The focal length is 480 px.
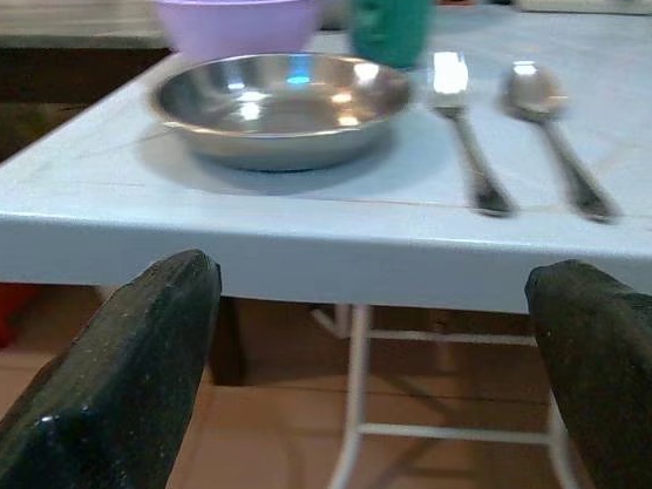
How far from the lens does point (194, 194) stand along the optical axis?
24.8cm

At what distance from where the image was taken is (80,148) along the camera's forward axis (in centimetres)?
29.7

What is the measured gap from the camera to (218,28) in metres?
0.354

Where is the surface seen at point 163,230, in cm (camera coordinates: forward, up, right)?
(22.2, 0.6, -7.5)

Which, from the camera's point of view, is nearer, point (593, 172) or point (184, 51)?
point (593, 172)

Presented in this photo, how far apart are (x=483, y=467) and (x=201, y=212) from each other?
83.4 centimetres

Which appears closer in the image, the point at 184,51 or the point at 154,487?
the point at 154,487

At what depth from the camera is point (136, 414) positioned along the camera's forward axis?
63 millimetres

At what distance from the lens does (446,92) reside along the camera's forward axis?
34.8 centimetres

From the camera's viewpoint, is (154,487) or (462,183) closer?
(154,487)

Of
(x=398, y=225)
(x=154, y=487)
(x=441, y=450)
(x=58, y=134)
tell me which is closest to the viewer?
(x=154, y=487)

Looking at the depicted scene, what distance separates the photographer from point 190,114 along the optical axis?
12.12 inches

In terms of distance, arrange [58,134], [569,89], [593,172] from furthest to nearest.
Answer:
[569,89], [58,134], [593,172]

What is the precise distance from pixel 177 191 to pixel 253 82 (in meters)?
0.136

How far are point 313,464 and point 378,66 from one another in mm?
758

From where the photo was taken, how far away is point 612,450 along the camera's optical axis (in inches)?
2.78

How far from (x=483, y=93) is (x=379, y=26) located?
0.100 m

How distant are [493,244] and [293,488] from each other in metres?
0.777

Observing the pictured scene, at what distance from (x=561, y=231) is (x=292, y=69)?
226 mm

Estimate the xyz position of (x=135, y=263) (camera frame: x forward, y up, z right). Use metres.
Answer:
(0.232, -0.009, -0.092)

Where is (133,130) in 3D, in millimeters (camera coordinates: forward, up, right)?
(317, 75, -127)

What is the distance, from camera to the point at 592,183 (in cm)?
25.4

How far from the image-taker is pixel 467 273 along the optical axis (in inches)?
8.39
